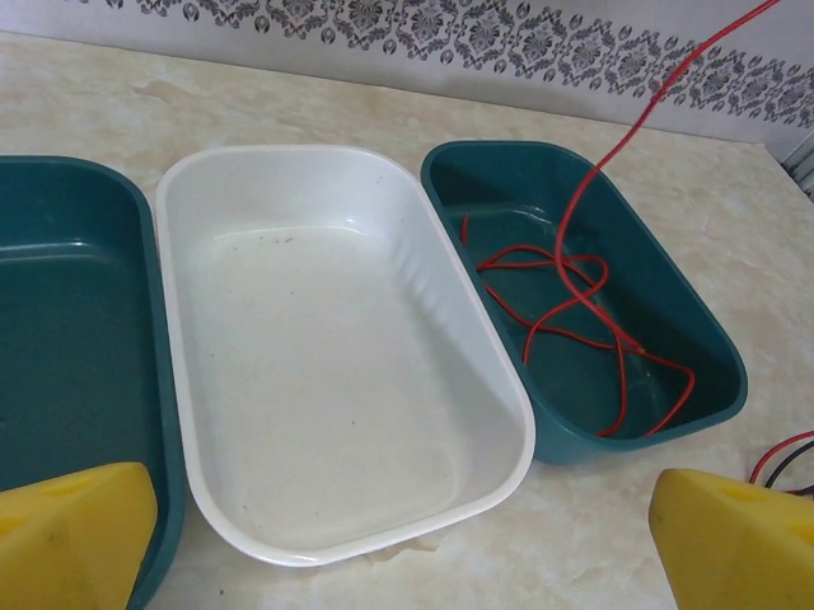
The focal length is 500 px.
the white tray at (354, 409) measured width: 0.161 metres
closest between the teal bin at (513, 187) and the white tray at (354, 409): the white tray
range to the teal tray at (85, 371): 0.269 metres
